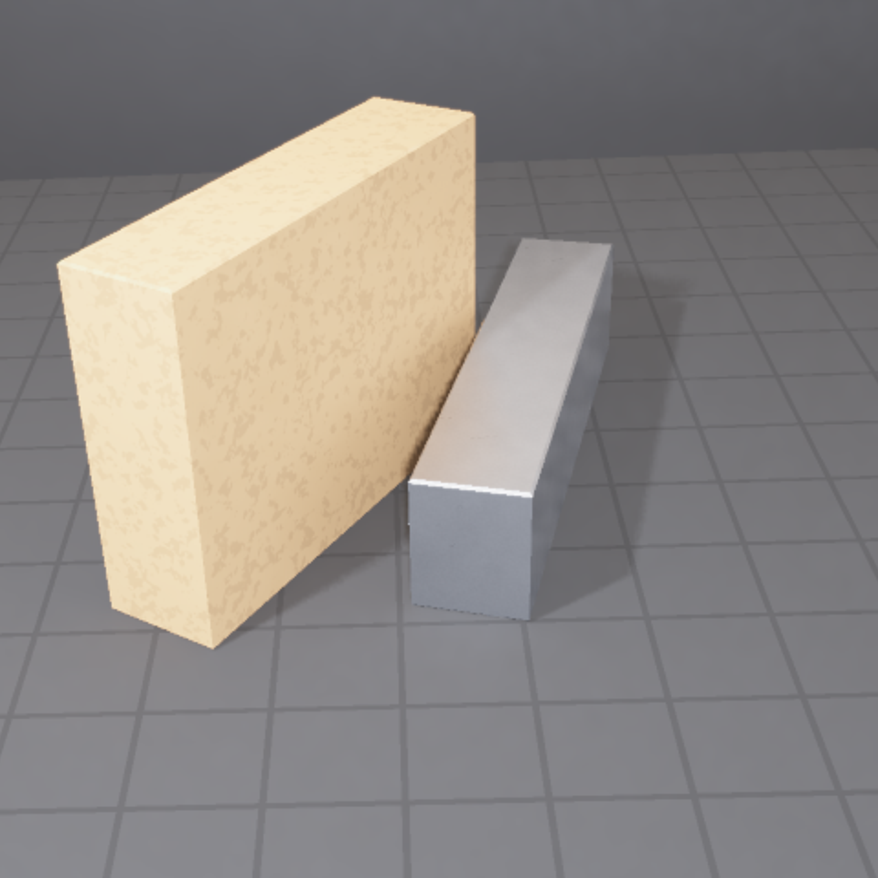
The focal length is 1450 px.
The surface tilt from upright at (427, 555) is 0 degrees.
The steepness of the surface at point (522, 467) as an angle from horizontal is 0 degrees.
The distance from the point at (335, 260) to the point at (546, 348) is 85 mm.
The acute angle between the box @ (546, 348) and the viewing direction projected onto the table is 13 degrees.
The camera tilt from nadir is 59 degrees.
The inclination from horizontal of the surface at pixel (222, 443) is 90 degrees.
